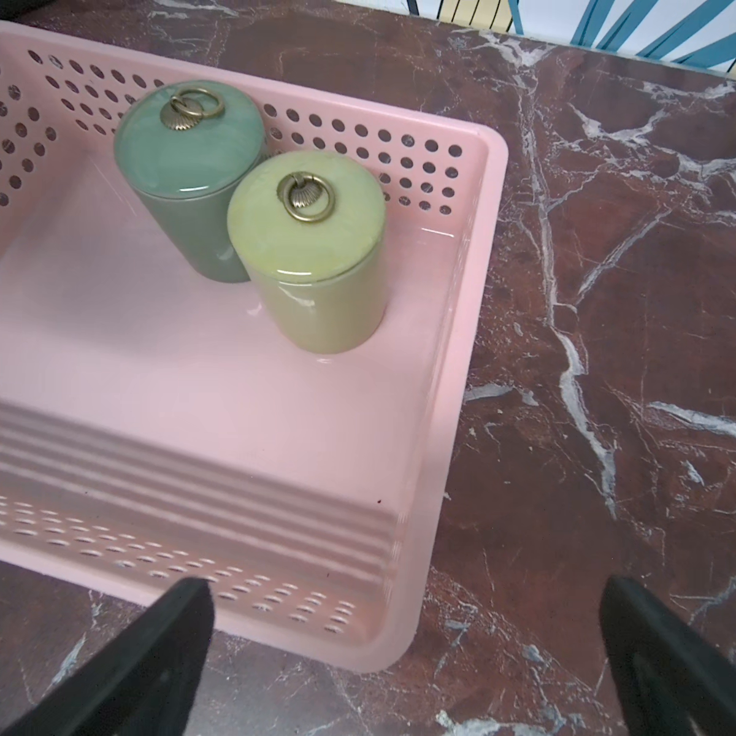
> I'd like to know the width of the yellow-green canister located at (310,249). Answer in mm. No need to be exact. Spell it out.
Seventy-one millimetres
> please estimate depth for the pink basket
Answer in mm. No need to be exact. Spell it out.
Two hundred sixty-nine millimetres
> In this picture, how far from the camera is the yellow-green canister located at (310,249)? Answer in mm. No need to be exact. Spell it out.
One hundred ninety-five millimetres
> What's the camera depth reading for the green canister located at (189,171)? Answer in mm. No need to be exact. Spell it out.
Two hundred fifteen millimetres
